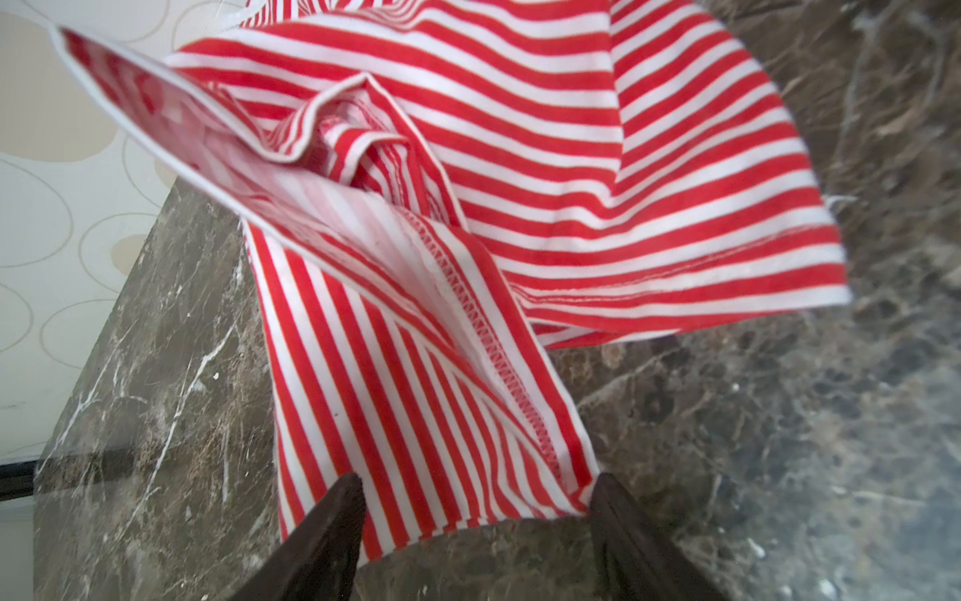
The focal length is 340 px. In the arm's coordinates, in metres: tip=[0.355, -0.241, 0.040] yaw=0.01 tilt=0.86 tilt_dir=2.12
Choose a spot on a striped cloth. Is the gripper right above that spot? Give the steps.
Striped cloth: at (502, 178)
Where the gripper would land: (516, 474)
Error right in the picture: about 0.009 m (measured parallel to the ground, though from here the point appears left of the landing spot)
Error up in the picture: about 0.092 m
Picture right, in the arm's axes = (cos(yaw), sin(yaw)) = (cos(0.01), sin(0.01)) = (1.000, 0.010)
Picture up, in the arm's axes = (-sin(yaw), cos(yaw)) = (-0.010, 1.000)
Move = error right * picture right + error up * picture up = 0.009 * (1.000, 0.010) + 0.092 * (-0.010, 1.000) = (0.008, 0.092) m
Target = tip + move = (0.355, -0.241) + (0.008, 0.092) = (0.363, -0.149) m
Length of the move = sqrt(0.008^2 + 0.092^2) = 0.092 m
Lined up (within 0.02 m)? 0.092 >= 0.02, so no
